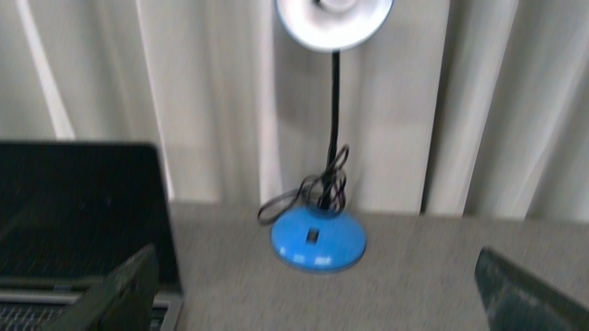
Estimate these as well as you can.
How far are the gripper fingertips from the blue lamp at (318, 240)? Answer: About 44.4 cm
